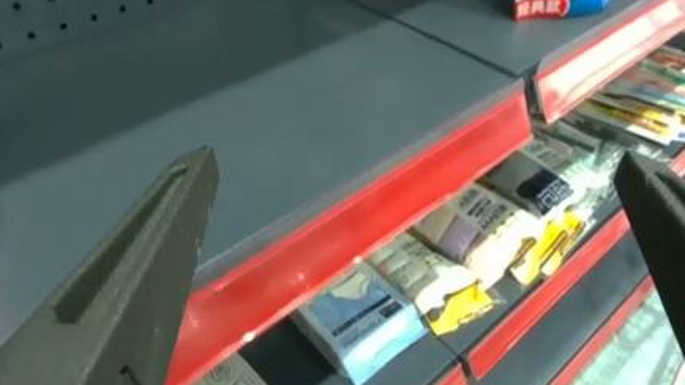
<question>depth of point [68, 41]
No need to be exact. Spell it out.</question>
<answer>Forty-nine centimetres.</answer>
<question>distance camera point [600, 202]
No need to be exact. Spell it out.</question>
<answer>Eighty-one centimetres.</answer>
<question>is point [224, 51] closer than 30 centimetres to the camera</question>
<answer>Nope.</answer>
